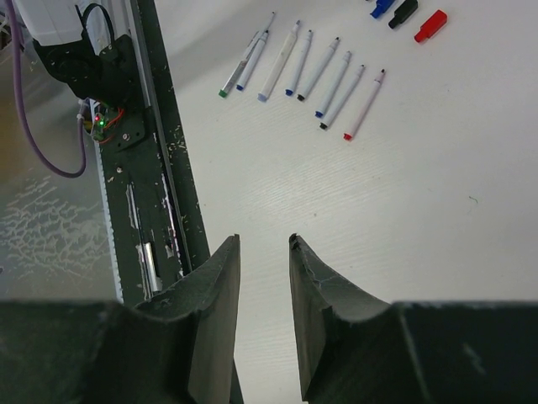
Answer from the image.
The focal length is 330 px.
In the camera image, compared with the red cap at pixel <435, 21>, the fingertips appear lower.
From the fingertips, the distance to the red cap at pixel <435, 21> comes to 33 cm.
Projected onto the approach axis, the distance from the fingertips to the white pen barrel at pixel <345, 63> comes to 29 cm.
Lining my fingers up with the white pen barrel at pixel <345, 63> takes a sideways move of 9 cm right.
